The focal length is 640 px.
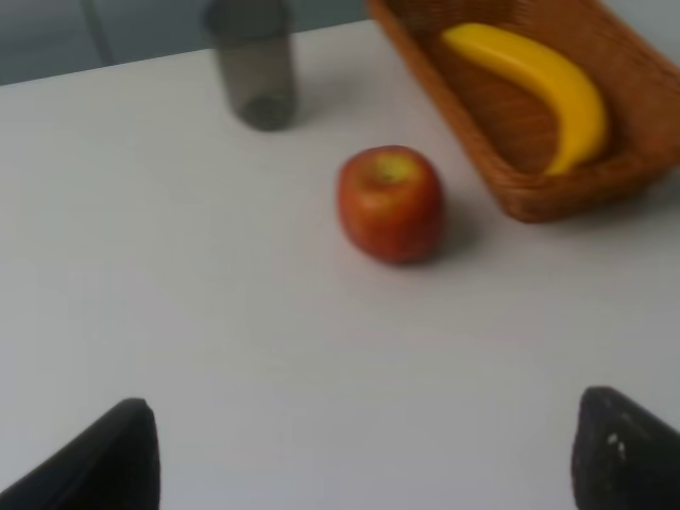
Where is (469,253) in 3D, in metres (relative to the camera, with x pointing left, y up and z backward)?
(-0.092, 0.004, -0.480)

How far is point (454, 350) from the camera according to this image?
428 millimetres

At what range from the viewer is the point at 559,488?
37.3 centimetres

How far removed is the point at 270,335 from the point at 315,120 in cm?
22.2

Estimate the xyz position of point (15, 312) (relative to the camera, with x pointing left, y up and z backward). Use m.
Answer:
(0.222, -0.036, -0.437)

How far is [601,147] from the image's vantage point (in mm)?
505

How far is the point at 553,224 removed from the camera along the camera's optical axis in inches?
19.65

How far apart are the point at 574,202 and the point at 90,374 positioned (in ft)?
1.150

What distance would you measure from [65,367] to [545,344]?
312 mm

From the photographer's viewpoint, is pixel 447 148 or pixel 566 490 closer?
pixel 566 490

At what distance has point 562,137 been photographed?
51.4 centimetres

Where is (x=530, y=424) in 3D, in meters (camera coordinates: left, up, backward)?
(-0.113, -0.101, -0.398)

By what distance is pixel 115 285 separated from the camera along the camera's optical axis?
453 millimetres

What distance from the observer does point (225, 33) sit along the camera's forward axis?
0.488 meters

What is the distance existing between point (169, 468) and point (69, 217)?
0.720 ft

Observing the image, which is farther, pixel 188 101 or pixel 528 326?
pixel 188 101

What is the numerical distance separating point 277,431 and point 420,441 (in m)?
0.086

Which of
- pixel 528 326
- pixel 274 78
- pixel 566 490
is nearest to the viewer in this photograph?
pixel 566 490

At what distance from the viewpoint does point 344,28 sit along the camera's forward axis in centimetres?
65.8

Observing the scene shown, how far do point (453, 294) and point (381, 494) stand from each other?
150 mm

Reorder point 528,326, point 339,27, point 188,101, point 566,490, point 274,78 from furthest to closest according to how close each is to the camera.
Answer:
point 339,27
point 188,101
point 274,78
point 528,326
point 566,490

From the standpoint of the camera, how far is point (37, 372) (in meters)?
0.410

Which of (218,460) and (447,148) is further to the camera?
(447,148)
